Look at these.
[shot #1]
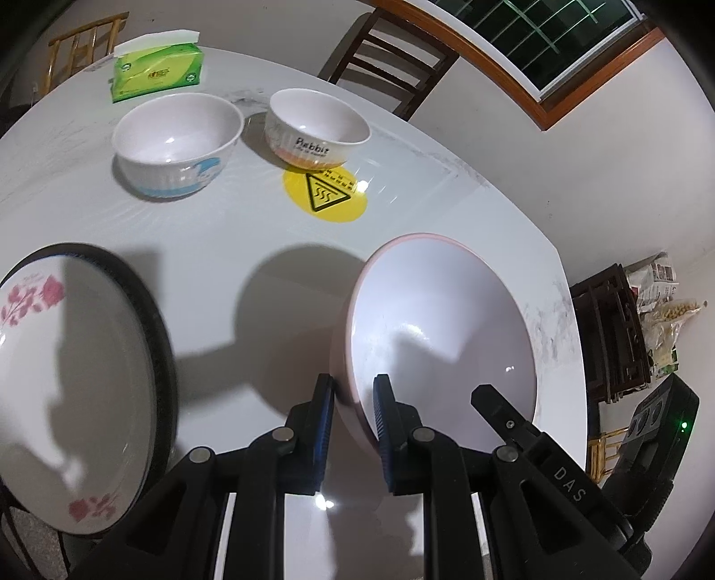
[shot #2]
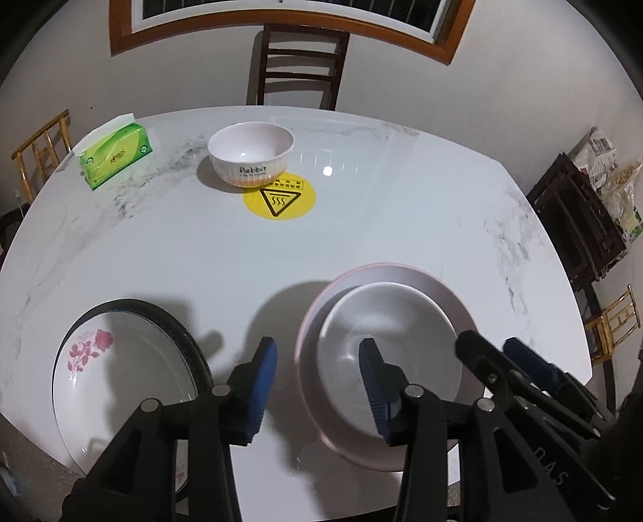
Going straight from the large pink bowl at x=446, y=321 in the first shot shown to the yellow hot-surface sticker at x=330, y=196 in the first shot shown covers 18 cm.
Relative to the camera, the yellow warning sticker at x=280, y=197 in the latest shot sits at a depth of 31 cm.
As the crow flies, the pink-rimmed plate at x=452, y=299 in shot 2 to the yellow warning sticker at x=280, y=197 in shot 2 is 24 cm.
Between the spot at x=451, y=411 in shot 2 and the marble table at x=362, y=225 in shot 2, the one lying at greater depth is the marble table at x=362, y=225 in shot 2.
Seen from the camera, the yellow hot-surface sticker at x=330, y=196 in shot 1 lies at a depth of 27 cm.
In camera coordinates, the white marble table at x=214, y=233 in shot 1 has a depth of 20 cm.
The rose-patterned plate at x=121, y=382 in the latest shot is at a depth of 16 cm.
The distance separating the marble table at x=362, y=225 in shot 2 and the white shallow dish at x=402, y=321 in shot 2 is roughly 16 cm.
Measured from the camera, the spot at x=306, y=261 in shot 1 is 23 cm away.
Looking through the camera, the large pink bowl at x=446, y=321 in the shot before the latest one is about 20 cm away.
